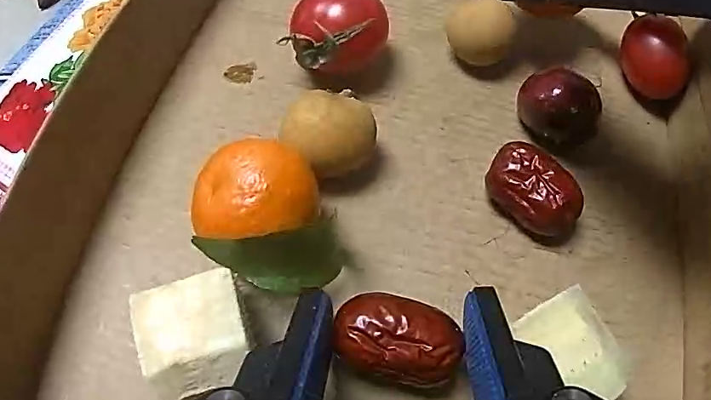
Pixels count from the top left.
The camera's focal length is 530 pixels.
I'd like the real length of the wrinkled red date at column 529, row 187, please. Answer: 3.1 cm
Does the wrinkled red date at column 529, row 187 surpass 4.3 cm in width? Answer yes or no. Answer: no
Quick check: how far is the wrinkled red date at column 529, row 187 from the green leaf at column 296, row 260? Answer: 6.9 cm
